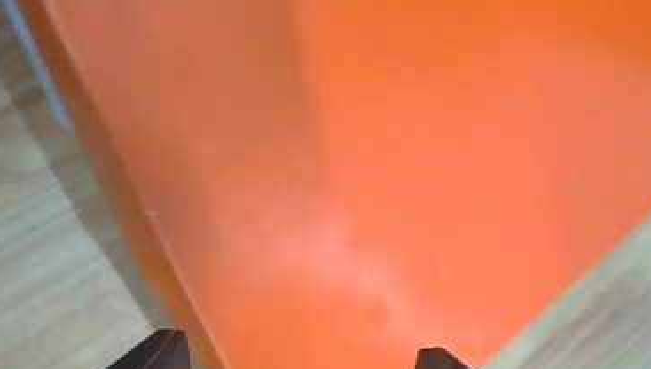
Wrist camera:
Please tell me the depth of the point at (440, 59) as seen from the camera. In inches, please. 8.5 in.
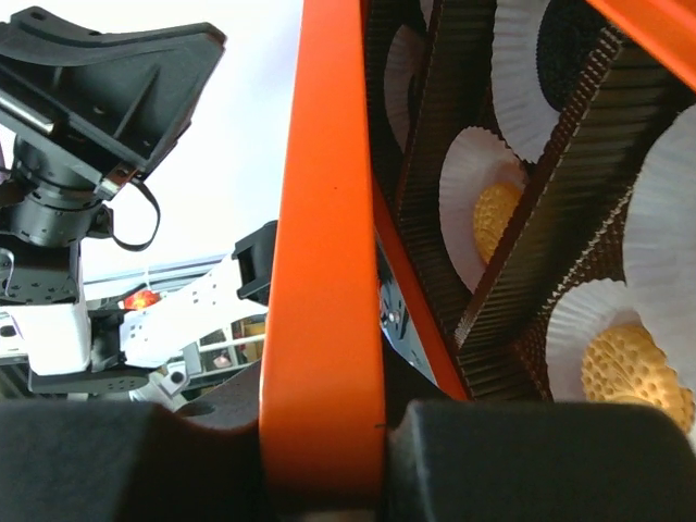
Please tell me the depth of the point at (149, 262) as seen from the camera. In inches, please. 33.4 in.
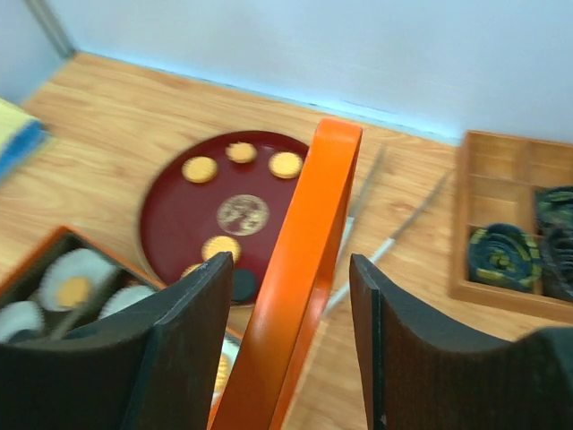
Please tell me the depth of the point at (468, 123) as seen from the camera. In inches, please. 23.9 in.
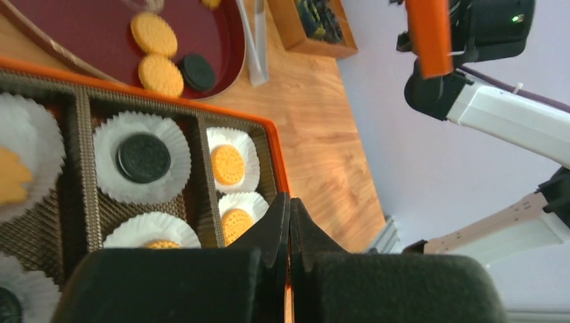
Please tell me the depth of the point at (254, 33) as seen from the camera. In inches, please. 19.5 in.
